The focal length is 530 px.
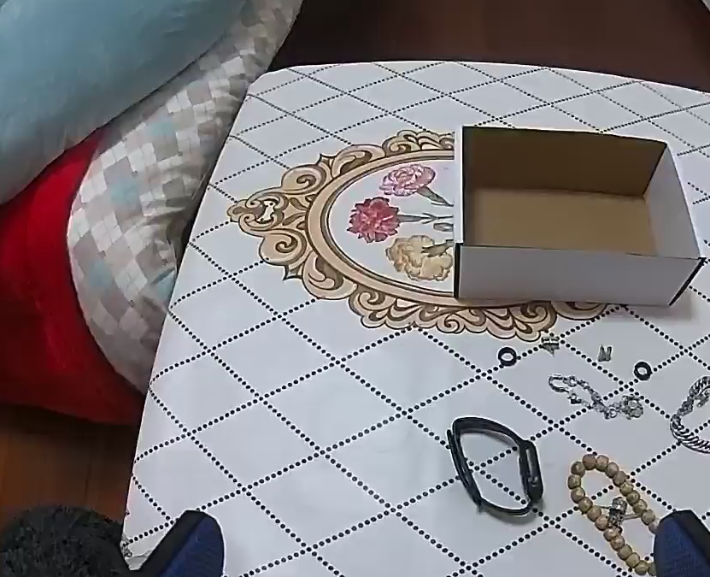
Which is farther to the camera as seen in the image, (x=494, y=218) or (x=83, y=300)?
(x=83, y=300)

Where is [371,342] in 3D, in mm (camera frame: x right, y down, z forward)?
(12, 39, 382)

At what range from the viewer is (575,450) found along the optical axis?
0.318 metres

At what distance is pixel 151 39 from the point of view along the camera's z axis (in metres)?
0.492

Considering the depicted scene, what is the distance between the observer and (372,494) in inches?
12.81

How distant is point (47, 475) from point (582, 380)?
0.932 m

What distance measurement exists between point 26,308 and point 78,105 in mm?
216

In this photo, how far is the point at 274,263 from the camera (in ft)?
1.418

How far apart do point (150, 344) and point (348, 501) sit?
0.268 meters

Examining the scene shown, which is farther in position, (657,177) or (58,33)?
(58,33)

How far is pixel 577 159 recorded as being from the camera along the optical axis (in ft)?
1.298

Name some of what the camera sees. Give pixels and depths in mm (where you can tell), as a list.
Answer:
- open cardboard box (573, 217): 412 mm
- black smart band (498, 475)
- wooden bead bracelet (612, 508)

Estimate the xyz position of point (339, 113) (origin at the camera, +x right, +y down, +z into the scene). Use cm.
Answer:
(-2.0, -18.0, 52.0)

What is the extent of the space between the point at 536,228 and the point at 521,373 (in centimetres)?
12.8

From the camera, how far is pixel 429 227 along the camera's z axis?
42.8 centimetres

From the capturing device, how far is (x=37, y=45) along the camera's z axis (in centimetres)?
42.5

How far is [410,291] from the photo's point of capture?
1.310ft

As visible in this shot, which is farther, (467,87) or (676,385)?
(467,87)
